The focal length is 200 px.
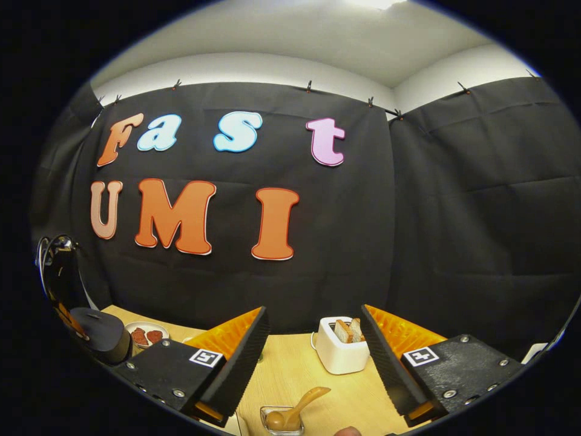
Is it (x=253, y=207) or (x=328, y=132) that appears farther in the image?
(x=328, y=132)

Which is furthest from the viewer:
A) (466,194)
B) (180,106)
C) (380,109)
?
(380,109)

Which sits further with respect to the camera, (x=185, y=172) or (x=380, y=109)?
(x=380, y=109)

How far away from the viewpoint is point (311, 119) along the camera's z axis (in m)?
0.86

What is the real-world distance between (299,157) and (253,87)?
1.796ft

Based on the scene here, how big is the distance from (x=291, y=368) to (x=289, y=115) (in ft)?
3.86

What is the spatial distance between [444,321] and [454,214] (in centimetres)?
51.8

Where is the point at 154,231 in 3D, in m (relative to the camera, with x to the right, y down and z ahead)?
(-0.559, 0.054, 0.644)

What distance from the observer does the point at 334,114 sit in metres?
0.91

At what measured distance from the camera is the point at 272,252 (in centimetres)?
74.0

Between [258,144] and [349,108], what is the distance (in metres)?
0.63

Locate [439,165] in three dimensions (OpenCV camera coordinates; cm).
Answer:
(71.7, -30.3, 71.2)

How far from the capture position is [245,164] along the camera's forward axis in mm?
761

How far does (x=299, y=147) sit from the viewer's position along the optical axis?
2.711 feet

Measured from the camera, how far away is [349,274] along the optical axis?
787 mm

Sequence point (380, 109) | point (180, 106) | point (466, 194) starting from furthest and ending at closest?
point (380, 109), point (180, 106), point (466, 194)

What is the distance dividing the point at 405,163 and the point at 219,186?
0.99 metres

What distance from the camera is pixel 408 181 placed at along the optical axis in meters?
0.89

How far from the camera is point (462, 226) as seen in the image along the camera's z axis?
54.9 centimetres

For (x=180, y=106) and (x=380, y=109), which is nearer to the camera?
(x=180, y=106)

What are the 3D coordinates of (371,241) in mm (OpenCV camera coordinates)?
(373, 122, 829)

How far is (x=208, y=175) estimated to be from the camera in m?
0.72

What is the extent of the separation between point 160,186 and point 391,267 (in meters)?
1.13
